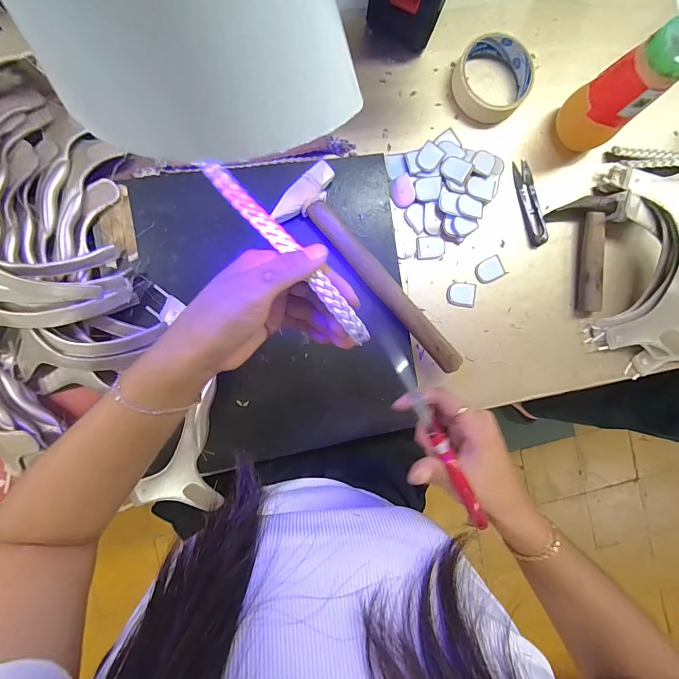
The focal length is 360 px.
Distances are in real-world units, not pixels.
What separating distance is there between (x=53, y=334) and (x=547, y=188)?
555 millimetres

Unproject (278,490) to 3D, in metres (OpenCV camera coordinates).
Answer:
(-0.059, 0.147, 0.346)

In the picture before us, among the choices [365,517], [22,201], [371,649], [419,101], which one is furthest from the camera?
[419,101]

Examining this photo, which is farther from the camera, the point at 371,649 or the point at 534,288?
the point at 534,288

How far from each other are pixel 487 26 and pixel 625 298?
14.27 inches

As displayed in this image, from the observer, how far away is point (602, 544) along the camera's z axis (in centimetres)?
118.4

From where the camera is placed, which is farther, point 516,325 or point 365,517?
point 516,325

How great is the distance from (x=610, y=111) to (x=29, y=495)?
60.6cm

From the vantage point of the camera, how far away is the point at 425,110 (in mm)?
410

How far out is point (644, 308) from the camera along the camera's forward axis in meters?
0.403

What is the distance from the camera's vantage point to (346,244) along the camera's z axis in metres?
0.363

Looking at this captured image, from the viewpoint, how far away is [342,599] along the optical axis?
205mm

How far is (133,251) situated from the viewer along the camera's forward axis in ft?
1.172

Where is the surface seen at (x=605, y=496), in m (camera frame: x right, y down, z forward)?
(0.894, 0.526, 1.194)

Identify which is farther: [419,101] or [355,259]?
[419,101]

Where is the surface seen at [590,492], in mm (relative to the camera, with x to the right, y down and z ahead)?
(843, 514, 1194)

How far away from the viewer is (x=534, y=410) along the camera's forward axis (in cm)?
103.2

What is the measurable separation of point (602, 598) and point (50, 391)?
1.759 feet

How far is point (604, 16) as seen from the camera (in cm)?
42.2

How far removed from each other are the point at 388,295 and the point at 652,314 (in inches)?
11.82

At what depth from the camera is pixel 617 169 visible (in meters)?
0.415

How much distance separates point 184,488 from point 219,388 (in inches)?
4.39

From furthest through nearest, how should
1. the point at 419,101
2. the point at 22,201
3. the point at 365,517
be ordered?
the point at 419,101, the point at 22,201, the point at 365,517
